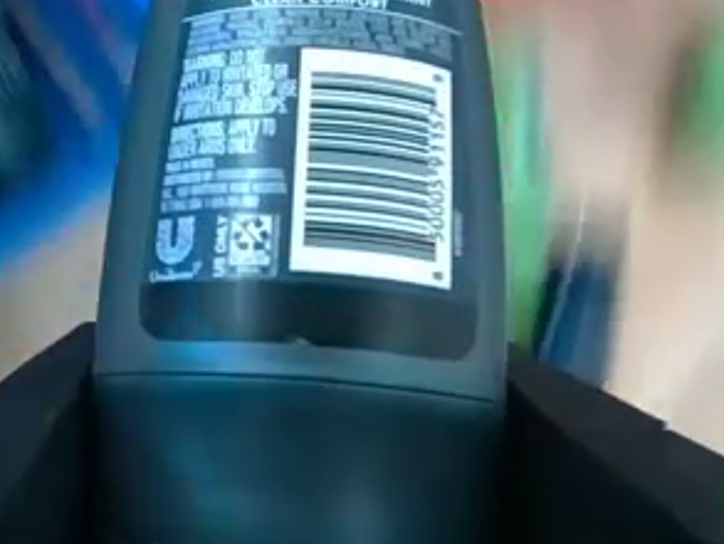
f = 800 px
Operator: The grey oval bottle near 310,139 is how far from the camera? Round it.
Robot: 8 centimetres
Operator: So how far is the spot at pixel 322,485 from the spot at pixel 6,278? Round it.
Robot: 16 centimetres
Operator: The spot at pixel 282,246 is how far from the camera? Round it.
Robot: 8 centimetres
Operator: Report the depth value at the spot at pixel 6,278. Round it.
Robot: 20 centimetres
